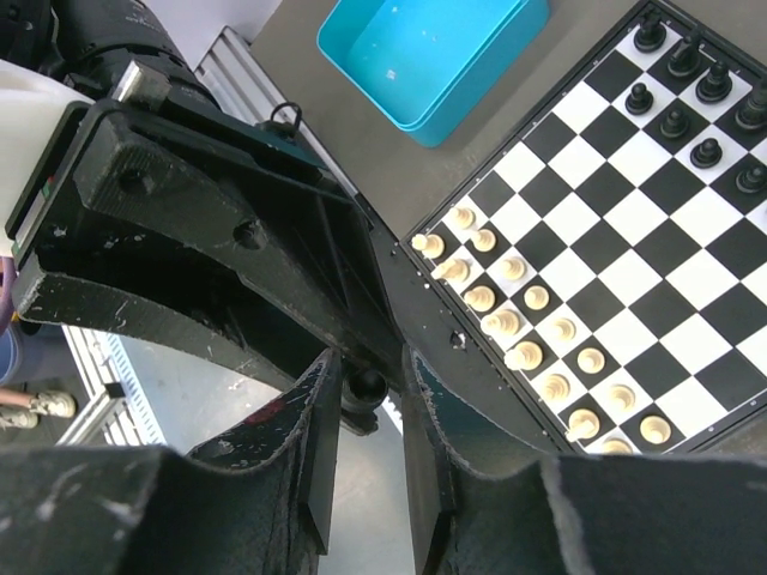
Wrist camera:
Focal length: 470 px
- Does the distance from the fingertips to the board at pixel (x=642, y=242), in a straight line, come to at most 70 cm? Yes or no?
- Yes
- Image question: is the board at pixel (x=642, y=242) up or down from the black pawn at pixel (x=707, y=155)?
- Down
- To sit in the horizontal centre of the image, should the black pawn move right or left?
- Left
